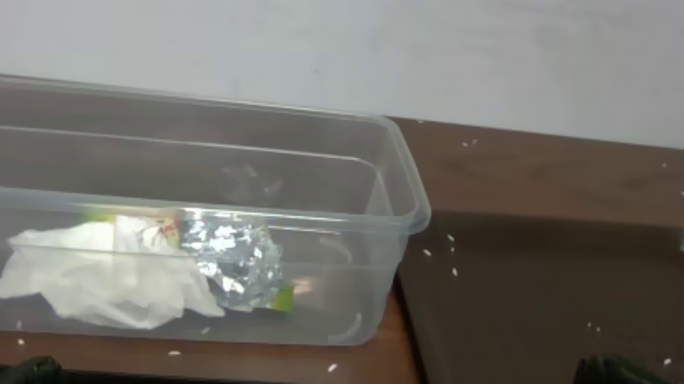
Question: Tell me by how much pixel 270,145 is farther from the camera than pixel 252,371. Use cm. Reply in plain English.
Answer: From the viewpoint, pixel 270,145 is farther than pixel 252,371 by approximately 7.1 cm.

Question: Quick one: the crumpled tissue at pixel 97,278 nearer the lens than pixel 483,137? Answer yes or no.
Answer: Yes.

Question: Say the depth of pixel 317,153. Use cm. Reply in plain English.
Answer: The camera sees pixel 317,153 at a depth of 36.9 cm.

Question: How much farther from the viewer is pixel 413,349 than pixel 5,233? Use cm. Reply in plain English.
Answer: Measured from the camera, pixel 413,349 sits behind pixel 5,233 by 7.7 cm.

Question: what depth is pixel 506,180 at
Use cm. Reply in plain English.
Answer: From where the picture was taken, pixel 506,180 is about 53.3 cm away.

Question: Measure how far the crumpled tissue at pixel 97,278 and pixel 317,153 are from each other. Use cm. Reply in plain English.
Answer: The real-world distance between the crumpled tissue at pixel 97,278 and pixel 317,153 is approximately 16.1 cm.

